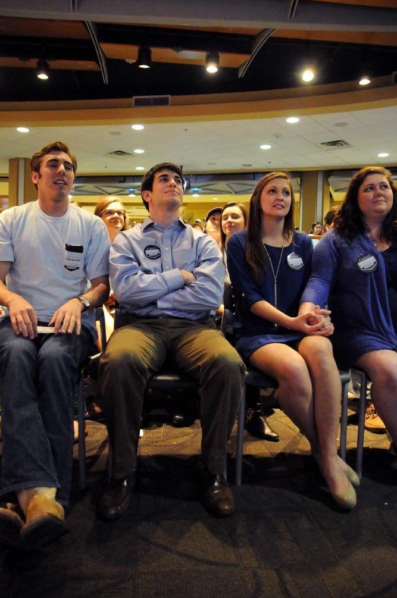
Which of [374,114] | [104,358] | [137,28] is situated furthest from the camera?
[374,114]

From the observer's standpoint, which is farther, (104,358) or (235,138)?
(235,138)

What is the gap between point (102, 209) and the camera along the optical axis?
3408 millimetres

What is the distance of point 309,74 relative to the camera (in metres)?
5.80

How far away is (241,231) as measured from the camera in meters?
2.29

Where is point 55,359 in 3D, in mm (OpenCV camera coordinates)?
(-538, 228, 1621)

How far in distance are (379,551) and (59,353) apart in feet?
4.34

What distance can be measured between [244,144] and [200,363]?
712 centimetres

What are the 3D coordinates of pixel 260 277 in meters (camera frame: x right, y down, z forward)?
(0.30, -0.11, 2.12)

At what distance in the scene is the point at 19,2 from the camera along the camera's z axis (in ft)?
13.2

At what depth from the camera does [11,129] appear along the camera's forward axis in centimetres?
720

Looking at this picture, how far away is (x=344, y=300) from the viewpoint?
2.10 m

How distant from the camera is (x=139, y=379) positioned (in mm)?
1706

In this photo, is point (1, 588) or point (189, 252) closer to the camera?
point (1, 588)

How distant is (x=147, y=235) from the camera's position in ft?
7.16

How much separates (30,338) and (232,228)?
6.03 feet

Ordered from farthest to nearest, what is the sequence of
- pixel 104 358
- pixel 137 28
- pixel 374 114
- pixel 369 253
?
pixel 374 114 → pixel 137 28 → pixel 369 253 → pixel 104 358

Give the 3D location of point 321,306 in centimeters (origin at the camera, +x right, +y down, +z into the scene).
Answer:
(58, 4, 205)

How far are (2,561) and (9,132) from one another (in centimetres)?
756

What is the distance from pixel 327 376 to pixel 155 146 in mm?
7308

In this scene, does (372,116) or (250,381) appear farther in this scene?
(372,116)

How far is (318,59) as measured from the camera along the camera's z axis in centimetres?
595

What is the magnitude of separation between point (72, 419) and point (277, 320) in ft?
3.25
